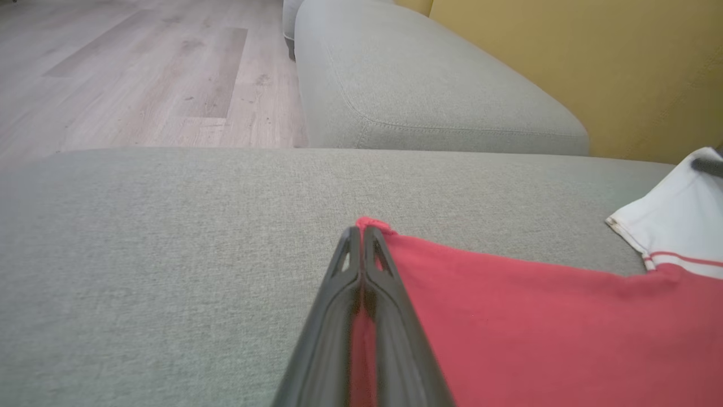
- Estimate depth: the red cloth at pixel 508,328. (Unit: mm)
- The depth is 148mm.
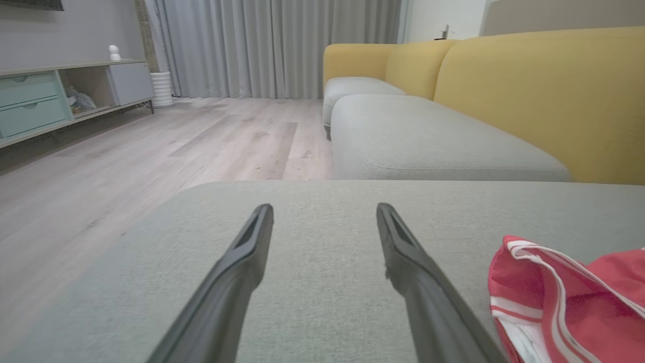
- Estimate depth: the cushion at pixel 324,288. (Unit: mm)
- The depth is 231mm.
